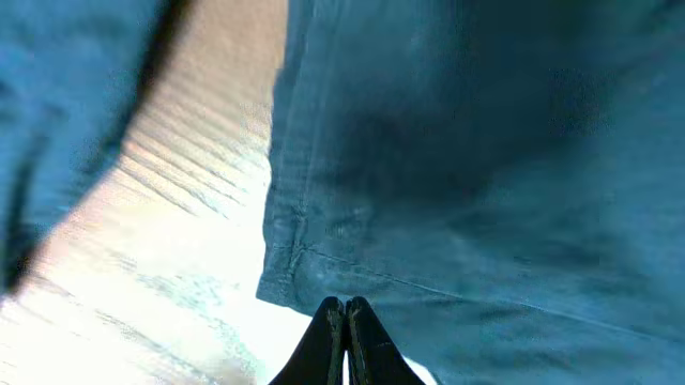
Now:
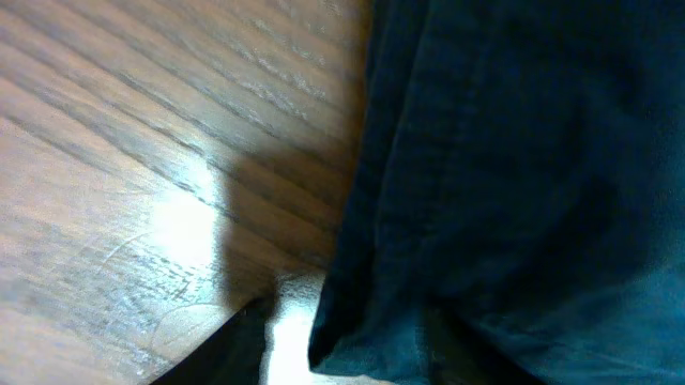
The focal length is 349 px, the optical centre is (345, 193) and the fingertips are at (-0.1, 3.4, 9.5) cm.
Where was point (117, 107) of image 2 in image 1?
[205, 184]
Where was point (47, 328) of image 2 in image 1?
[168, 305]
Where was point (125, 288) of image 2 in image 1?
[207, 281]
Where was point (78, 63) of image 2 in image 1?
[189, 164]
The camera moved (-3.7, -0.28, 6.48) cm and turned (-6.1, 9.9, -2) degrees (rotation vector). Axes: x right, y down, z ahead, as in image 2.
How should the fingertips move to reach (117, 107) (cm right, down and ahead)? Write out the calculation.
Same point in image 1: (205, 184)
Lens distortion: small, but the shift is too small to rely on once the turn is undone
Depth ≈ 8.2 cm
Right of the camera = (x - centre x) × depth / focal length = (117 - 345) × 8.2 / 349 = -5.4 cm
Down from the camera = (y - centre y) × depth / focal length = (107 - 193) × 8.2 / 349 = -2.0 cm
Offset = (right, down, depth) - fingertips = (-5.4, -2.0, 8.2) - (-0.1, 3.4, 9.5) = (-5.3, -5.4, -1.3) cm
Between the fingers? no
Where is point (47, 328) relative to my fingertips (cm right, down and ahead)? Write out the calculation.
Same point in image 1: (168, 305)
Lens distortion: small
Corrected for the turn = (168, 305) rotated by (6.1, -9.9, 2) degrees = (87, 267)
Parallax in y = 267 - 328 = -61 px
Pixels from centre = 267 - 193 = 74 px
Depth = (focal length × move down - pixels from centre × move ahead) / parallax = (349 × (-0.28) - 74 × 6.48) / (-61) = (-97.72 - 479.52) / (-61) = -577.24 / (-61) = 9.5 cm
Right of the camera = (x - centre x) × depth / focal length = (47 - 345) × 9.5 / 349 = -8.1 cm
Down from the camera = (y - centre y) × depth / focal length = (328 - 193) × 9.5 / 349 = 3.7 cm
Offset = (right, down, depth) - fingertips = (-8.1, 3.7, 9.5) - (-0.1, 3.4, 9.5) = (-8.0, 0.3, 0.0) cm
Between the fingers? no
